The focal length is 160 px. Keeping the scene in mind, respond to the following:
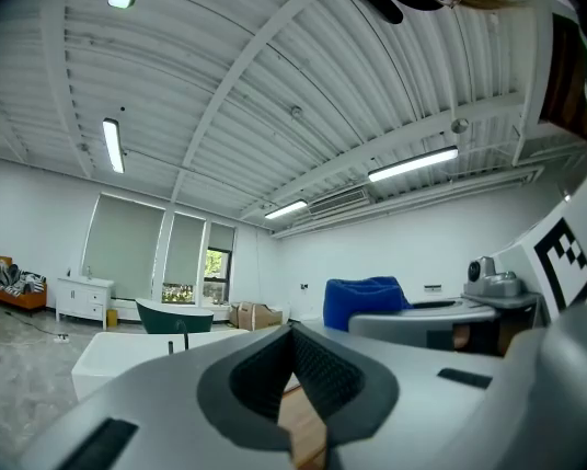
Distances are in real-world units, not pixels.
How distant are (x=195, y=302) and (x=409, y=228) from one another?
4.910 metres

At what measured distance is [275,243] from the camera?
5253mm

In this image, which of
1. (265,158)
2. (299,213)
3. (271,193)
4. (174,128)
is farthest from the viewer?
(299,213)

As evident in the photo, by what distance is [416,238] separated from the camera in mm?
2684

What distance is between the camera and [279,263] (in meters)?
5.018

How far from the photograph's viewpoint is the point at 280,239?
524.6 cm

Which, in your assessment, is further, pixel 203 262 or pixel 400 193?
pixel 203 262

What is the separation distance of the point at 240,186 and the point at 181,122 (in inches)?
63.98

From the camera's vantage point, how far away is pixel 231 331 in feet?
5.157

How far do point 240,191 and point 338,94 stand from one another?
7.288 ft

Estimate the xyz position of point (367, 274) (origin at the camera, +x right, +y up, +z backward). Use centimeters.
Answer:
(151.6, -79.9, -317.9)

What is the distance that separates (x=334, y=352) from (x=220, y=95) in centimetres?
195.9

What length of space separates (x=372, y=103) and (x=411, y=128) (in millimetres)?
567

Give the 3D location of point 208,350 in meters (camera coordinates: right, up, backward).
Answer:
(-0.042, -0.056, -0.065)

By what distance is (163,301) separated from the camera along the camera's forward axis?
9.639ft

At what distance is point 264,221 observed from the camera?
15.171ft

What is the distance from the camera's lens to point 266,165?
256.1 cm

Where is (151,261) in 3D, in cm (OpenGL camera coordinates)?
(-305.2, -53.6, -288.8)

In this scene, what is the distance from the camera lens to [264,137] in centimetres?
199.4

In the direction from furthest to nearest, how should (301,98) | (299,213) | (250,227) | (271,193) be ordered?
(250,227)
(299,213)
(271,193)
(301,98)

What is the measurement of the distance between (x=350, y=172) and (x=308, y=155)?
2.746ft

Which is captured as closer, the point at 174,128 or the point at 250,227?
the point at 174,128

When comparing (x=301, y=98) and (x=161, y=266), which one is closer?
(x=301, y=98)
